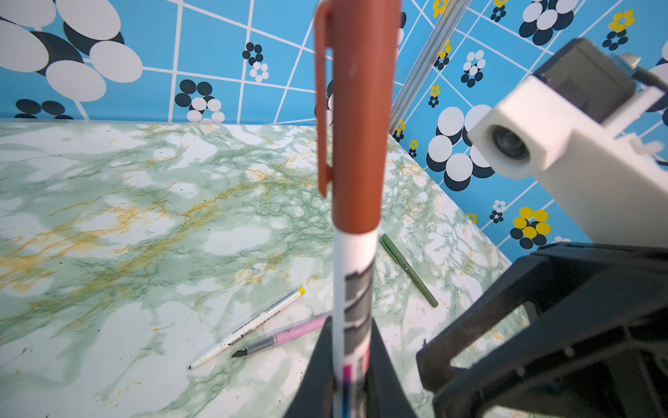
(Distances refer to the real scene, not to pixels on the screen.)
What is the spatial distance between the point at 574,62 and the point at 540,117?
0.019 meters

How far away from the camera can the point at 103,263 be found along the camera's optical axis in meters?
0.241

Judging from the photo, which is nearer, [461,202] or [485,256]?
[485,256]

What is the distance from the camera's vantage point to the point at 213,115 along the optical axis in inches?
18.50

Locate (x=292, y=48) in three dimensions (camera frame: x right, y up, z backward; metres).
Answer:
(-0.108, 0.285, -0.481)

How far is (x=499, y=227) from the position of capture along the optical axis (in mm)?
624

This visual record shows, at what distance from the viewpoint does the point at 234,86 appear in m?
0.459

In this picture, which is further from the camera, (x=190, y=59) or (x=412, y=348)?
(x=190, y=59)

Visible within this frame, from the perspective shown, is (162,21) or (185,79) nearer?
(162,21)

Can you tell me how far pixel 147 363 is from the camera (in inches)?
8.17

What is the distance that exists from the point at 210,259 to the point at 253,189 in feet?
0.425

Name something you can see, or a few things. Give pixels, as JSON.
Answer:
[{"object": "brown pen", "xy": [355, 276]}]

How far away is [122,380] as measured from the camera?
19.6 cm

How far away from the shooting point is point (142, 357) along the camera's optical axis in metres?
0.208

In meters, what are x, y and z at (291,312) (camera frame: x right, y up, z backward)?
(-0.065, -0.133, -0.287)

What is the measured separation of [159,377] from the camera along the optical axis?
0.205 meters

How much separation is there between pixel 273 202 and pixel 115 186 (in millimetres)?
196

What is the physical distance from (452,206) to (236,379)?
0.577 m
